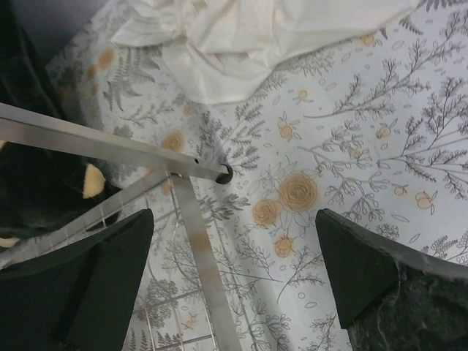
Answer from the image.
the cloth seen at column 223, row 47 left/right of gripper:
left
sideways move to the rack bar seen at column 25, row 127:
left 111 mm
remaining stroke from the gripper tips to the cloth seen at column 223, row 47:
239 mm
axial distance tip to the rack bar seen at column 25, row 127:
35 mm
